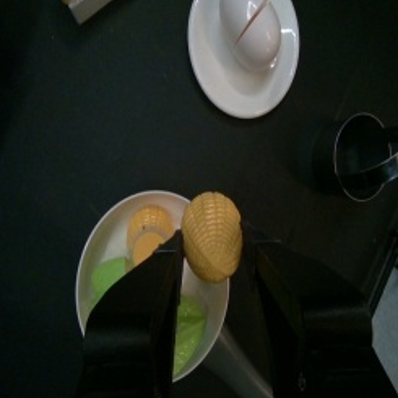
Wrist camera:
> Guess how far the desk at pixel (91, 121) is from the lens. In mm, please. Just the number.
215
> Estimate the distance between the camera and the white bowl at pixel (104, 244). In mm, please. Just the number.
214
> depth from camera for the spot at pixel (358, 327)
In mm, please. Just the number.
71
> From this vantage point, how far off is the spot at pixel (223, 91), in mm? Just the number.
223
